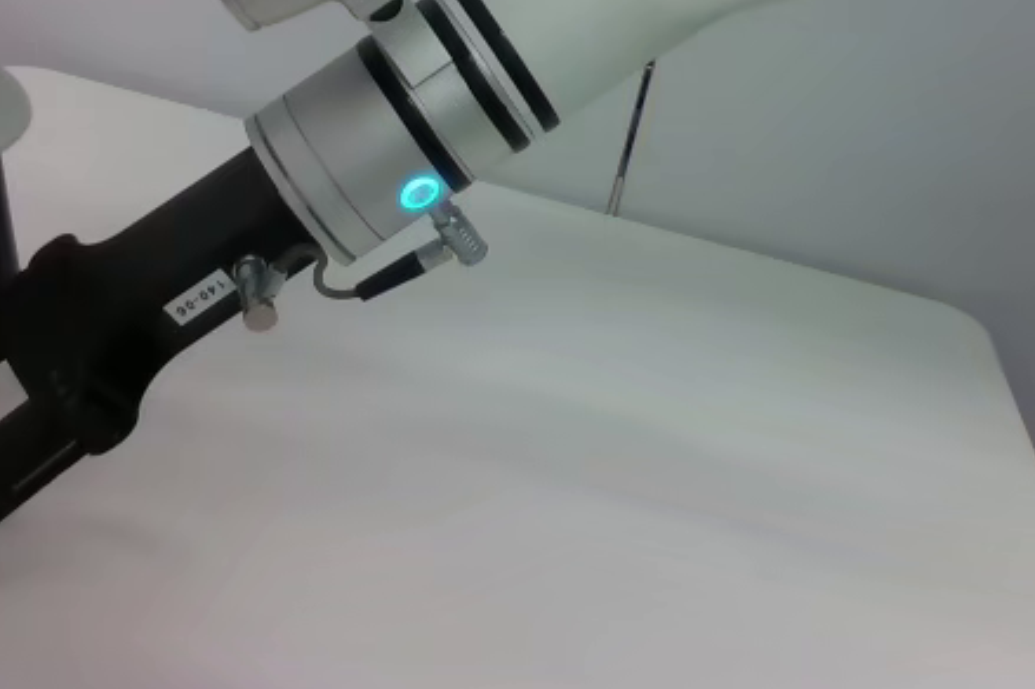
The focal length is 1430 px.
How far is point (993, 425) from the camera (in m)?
0.682
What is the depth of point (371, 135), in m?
0.417
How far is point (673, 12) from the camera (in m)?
0.425
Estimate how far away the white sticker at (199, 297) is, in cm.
39.4
